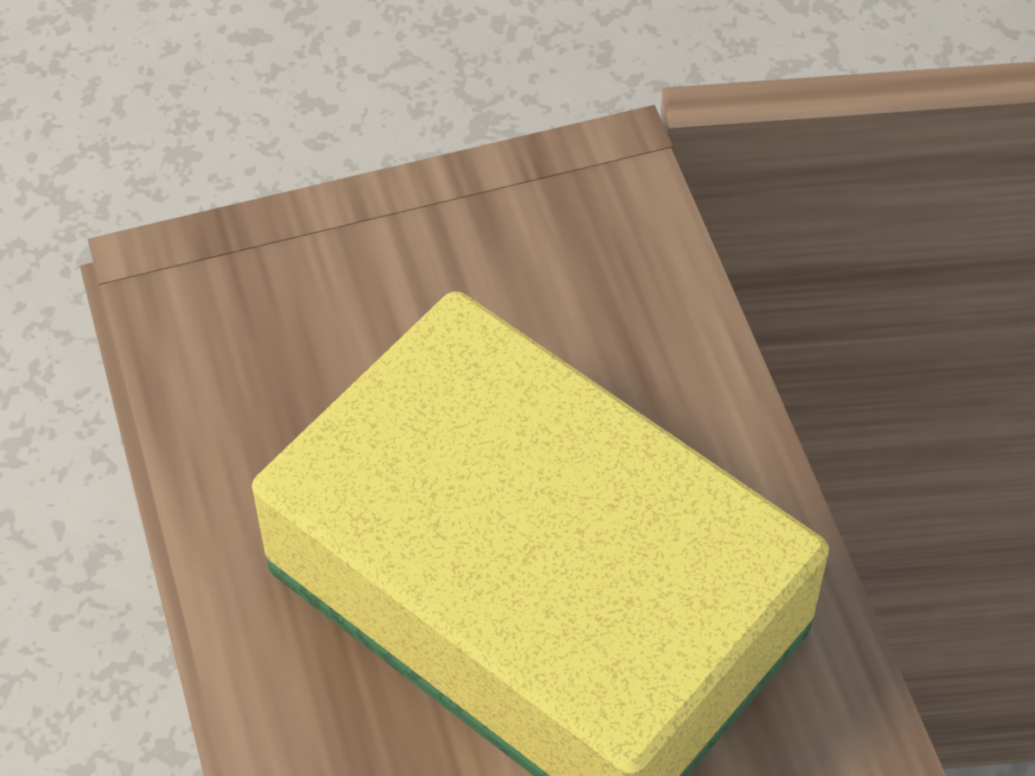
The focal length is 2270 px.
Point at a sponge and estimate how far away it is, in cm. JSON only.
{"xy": [538, 552], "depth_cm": 47.8}
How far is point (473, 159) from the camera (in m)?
0.586
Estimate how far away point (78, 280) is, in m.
1.113
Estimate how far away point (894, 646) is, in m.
0.863
